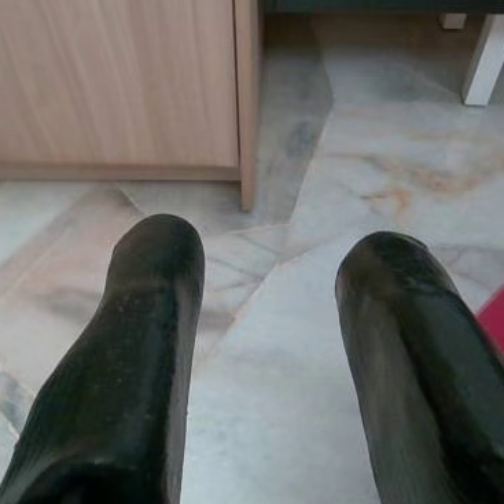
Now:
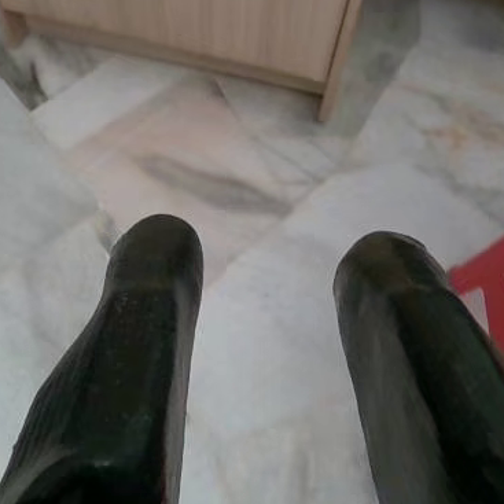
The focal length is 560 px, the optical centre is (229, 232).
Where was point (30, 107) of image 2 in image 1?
out of view
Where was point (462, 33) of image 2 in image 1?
[377, 89]
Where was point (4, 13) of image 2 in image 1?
out of view
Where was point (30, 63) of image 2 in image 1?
out of view
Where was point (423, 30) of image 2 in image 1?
[337, 94]
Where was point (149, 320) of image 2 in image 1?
on the gripper
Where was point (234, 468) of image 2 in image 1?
out of view
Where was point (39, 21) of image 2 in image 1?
out of view
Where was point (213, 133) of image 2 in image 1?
hidden
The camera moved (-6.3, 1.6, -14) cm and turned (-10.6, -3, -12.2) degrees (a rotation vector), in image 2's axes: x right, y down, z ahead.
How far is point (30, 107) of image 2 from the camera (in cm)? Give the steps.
In image 1: out of view, so can't triangulate
Estimated depth ≈ 91.9 cm
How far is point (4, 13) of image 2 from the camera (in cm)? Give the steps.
In image 1: out of view, so can't triangulate
Estimated depth ≈ 90.9 cm
